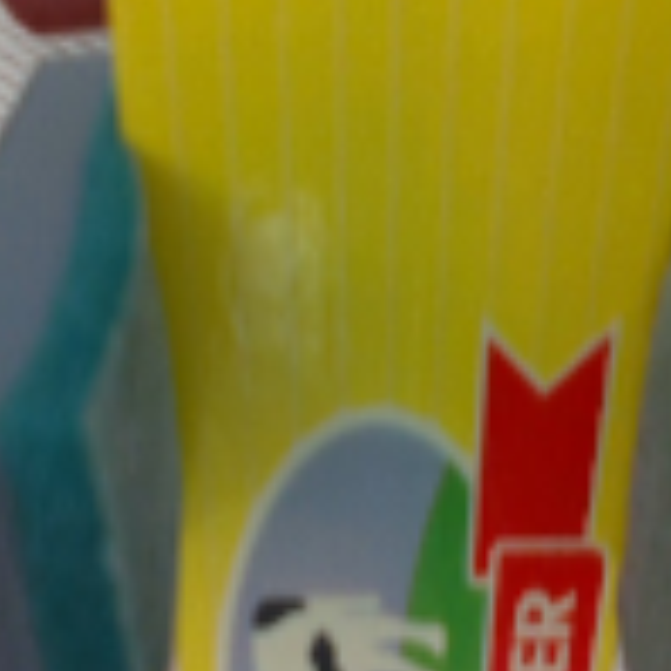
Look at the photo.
### distance camera the yellow block seen at (396,335)
Report lengths in cm. Answer in JSON.
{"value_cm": 7.5}

### If I'm looking through this camera, how far away is the spot at (593,579) (cm)? Answer in JSON.
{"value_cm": 8.3}

### From where this photo was taken, how far away is the spot at (613,44) (cm)? Answer in JSON.
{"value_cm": 6.7}

### Distance of the spot at (288,532) from the lens (cm)? Answer in JSON.
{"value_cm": 8.2}

### Along the viewing direction, how far away is the spot at (457,464) (cm)? Answer in JSON.
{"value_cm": 7.9}

### Camera distance of the spot at (633,328) (cm)? Answer in JSON.
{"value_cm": 7.5}

### Depth to the spot at (342,620), please. Report lengths in cm. Answer in JSON.
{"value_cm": 8.4}

